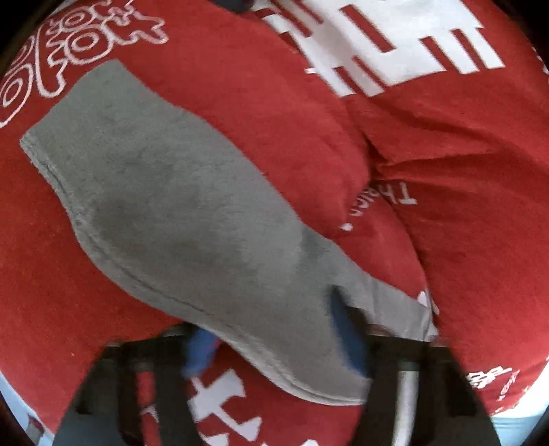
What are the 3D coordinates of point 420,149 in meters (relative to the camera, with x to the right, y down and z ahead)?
(0.145, -0.085, 0.159)

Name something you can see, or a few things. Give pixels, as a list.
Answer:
- grey sleeve (177, 212)

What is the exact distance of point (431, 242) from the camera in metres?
0.244

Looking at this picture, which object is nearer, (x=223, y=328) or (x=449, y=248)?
(x=223, y=328)

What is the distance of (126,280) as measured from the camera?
76 mm

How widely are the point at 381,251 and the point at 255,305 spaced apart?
0.633 feet

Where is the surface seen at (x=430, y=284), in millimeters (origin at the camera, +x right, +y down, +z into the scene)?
(268, 87, 280)

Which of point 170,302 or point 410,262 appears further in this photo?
point 410,262

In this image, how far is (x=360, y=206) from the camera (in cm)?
23.2

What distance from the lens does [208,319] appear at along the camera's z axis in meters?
0.086

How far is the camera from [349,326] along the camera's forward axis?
81 mm

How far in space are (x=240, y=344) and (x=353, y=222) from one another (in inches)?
7.08

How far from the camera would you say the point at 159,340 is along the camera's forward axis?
6.6 centimetres

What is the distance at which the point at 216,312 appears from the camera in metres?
0.089

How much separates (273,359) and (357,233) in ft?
0.564

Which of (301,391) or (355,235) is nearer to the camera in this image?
(301,391)

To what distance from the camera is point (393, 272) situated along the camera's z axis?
0.777 feet

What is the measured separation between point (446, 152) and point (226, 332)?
23.5 centimetres
